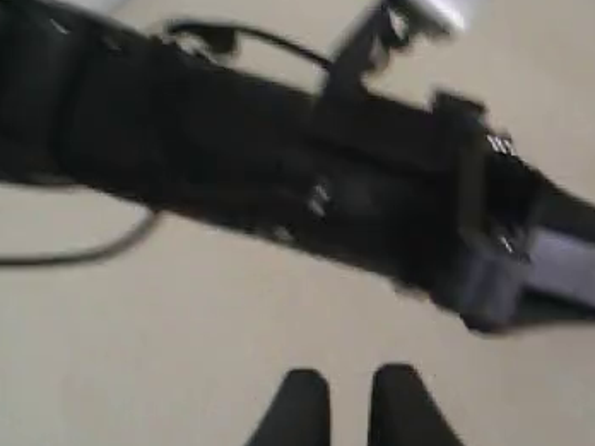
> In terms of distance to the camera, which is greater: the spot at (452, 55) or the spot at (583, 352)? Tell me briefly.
The spot at (452, 55) sits farther back.
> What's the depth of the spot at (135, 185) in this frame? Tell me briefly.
Roughly 25.3 centimetres.
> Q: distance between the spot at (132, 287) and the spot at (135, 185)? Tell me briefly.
I'd say 25.4 centimetres.
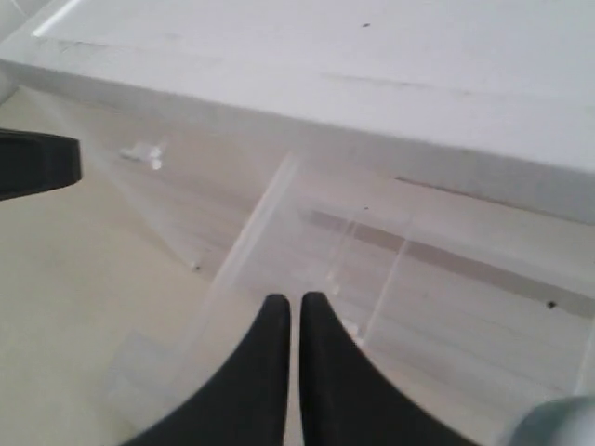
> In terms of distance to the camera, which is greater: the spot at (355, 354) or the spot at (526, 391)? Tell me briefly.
The spot at (526, 391) sits farther back.
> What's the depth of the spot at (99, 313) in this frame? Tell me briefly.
Roughly 43.4 centimetres.
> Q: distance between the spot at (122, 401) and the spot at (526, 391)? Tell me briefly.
I'd say 29.7 centimetres.
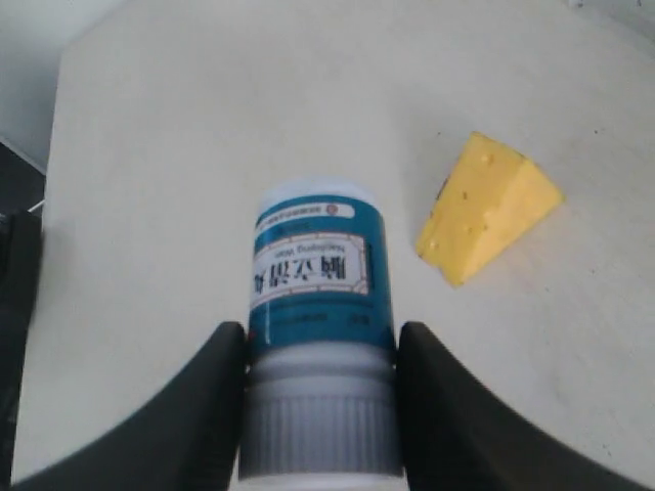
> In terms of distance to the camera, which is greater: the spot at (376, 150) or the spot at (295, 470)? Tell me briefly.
The spot at (376, 150) sits farther back.
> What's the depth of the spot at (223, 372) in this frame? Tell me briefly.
Roughly 9.0 centimetres.
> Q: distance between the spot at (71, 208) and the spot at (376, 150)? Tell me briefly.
I'd say 31.0 centimetres.
